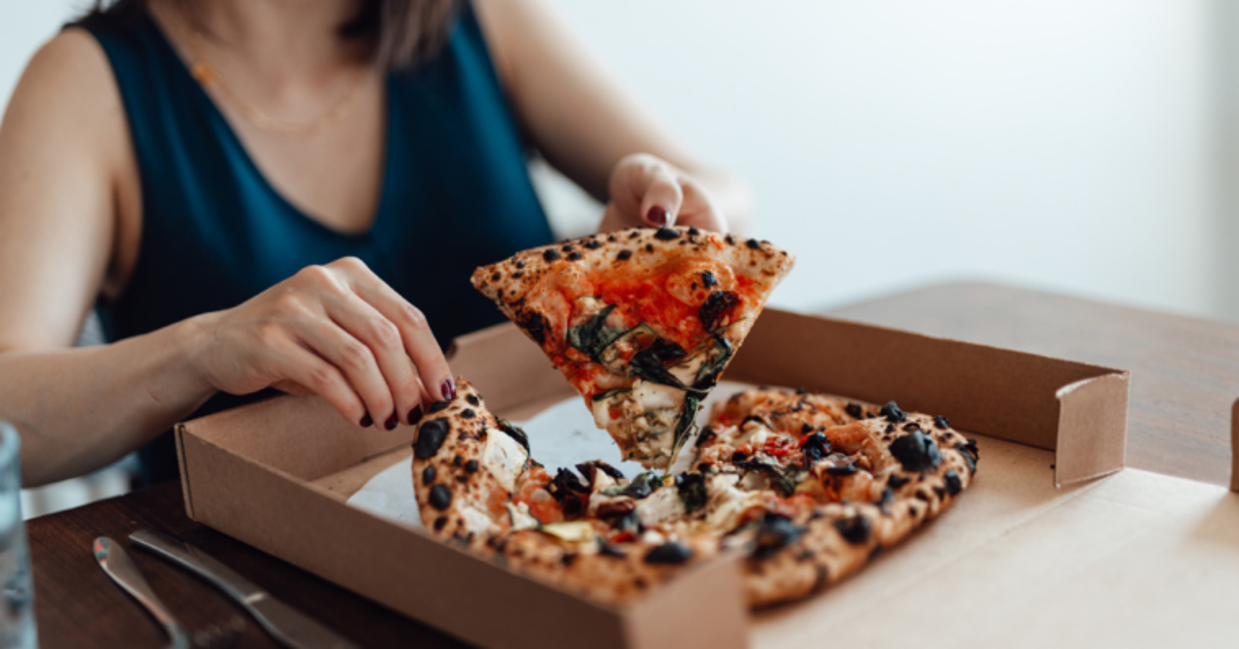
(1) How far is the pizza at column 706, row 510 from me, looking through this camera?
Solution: 57.6 cm
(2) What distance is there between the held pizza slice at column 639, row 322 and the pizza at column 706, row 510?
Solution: 13.3 cm
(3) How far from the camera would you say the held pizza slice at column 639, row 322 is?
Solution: 67.3 cm
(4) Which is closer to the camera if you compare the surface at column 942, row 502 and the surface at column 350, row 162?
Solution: the surface at column 942, row 502
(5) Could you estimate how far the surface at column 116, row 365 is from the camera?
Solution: 67.8 cm
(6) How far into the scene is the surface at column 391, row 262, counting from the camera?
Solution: 95.5 cm
